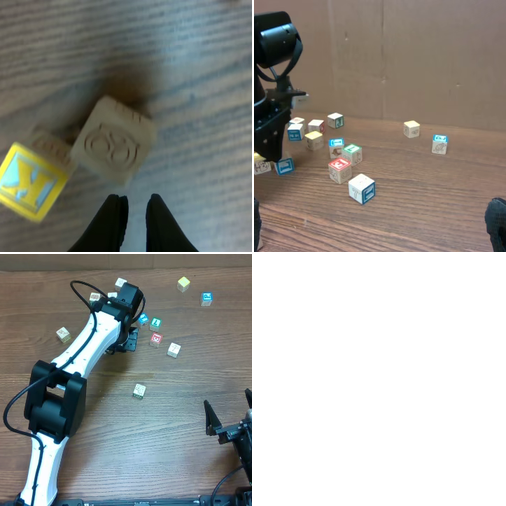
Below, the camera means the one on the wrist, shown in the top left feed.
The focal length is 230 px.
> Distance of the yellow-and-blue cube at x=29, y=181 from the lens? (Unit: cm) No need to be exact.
11 cm
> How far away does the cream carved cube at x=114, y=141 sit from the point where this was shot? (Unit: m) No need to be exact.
0.10 m
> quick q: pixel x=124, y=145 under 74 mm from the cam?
no
